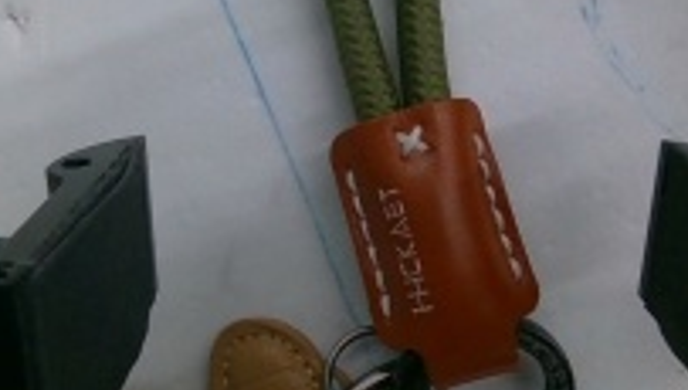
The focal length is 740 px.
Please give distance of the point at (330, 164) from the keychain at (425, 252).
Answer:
19 millimeters
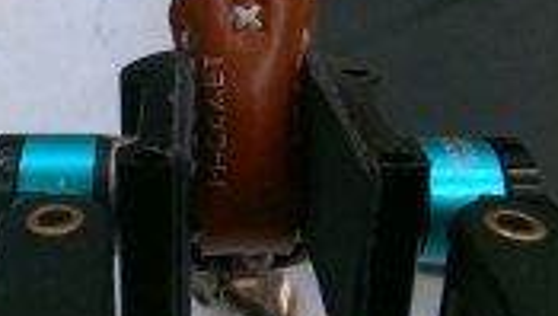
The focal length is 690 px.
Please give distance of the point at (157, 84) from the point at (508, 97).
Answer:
192 millimeters
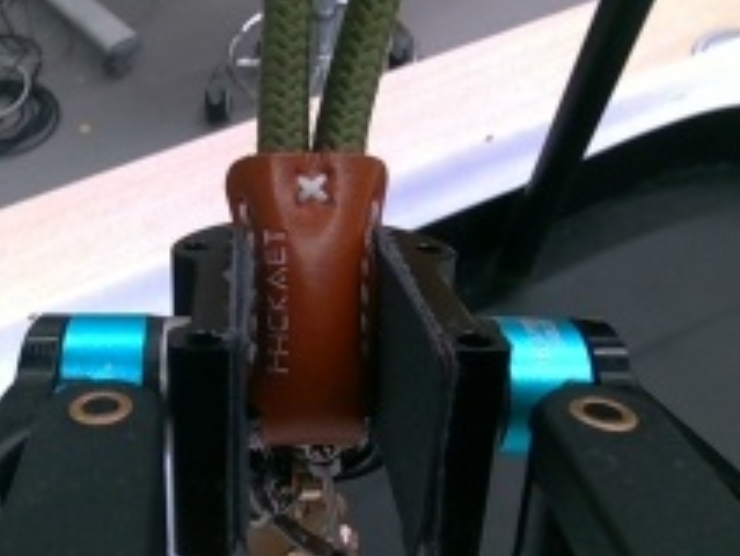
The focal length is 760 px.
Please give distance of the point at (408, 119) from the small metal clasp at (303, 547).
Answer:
295 millimeters
